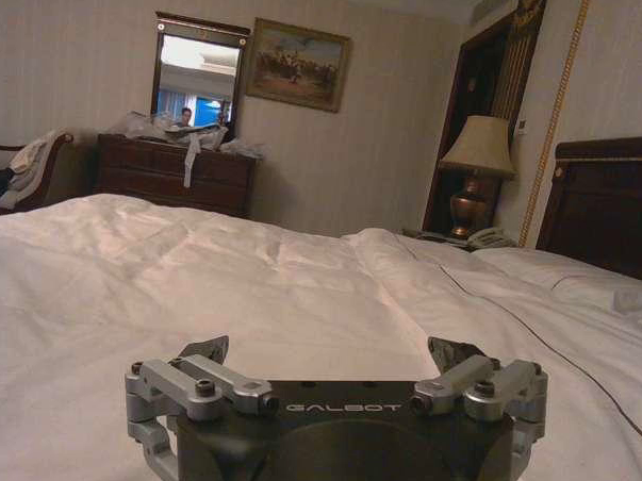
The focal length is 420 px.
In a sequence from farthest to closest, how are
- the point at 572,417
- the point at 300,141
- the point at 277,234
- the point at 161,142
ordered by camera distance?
the point at 300,141
the point at 161,142
the point at 277,234
the point at 572,417

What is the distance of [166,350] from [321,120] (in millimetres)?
3389

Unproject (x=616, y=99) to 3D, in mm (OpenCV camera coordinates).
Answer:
(1294, -618, 1856)

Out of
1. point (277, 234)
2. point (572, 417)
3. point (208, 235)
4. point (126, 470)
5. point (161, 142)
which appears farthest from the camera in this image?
point (161, 142)

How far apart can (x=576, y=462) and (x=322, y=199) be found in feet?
11.445

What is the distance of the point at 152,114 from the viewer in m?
3.497

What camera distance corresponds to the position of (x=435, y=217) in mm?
3790

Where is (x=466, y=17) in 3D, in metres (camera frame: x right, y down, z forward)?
(1.267, -1.943, 3.668)

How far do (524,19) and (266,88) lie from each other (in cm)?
199.1

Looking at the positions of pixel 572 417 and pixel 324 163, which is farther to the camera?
pixel 324 163

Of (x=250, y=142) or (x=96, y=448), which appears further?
(x=250, y=142)

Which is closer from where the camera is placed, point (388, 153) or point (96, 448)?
point (96, 448)

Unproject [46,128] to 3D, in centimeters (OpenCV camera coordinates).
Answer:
(-234.7, -96.3, 348.0)

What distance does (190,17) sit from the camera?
3432mm

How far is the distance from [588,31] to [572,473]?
7.837ft

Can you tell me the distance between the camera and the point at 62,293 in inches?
26.77

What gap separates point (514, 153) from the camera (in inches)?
102.07

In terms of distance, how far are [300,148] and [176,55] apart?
4.209ft

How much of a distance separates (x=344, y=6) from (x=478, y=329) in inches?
140.70

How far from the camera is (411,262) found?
1.165m

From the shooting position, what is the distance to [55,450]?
352 mm

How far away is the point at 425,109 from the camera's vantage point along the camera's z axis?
3794 mm

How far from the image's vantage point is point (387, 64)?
145.11 inches
